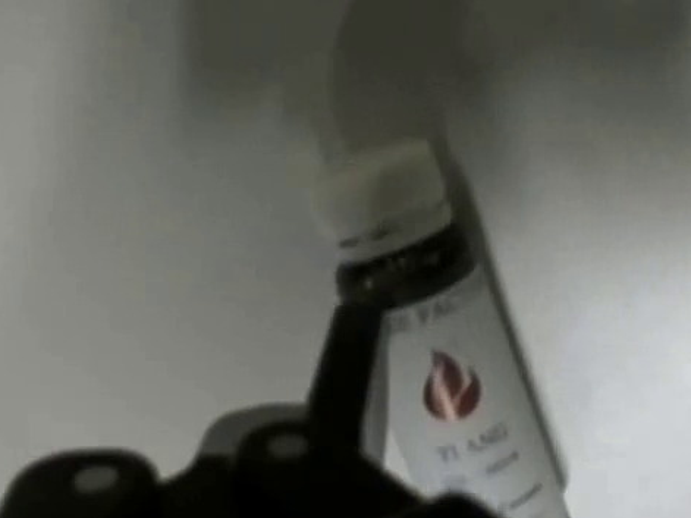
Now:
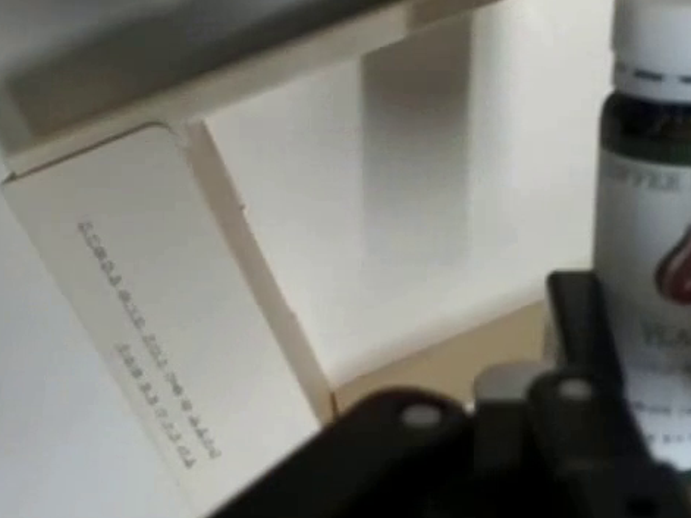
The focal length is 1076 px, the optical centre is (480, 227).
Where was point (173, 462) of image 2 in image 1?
out of view
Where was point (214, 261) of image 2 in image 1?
out of view
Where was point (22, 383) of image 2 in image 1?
out of view
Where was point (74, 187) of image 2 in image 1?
out of view
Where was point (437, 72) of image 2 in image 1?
out of view
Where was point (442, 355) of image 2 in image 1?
out of view
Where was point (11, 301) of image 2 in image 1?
out of view
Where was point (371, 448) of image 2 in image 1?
on the gripper
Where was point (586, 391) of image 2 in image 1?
on the gripper
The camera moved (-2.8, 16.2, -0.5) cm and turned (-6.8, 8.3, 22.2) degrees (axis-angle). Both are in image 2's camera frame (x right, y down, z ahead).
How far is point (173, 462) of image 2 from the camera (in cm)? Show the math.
Match in image 1: out of view, so can't triangulate
Depth: about 23.8 cm
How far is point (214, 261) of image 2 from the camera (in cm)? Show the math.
Match in image 1: out of view, so can't triangulate
Depth: about 22.4 cm
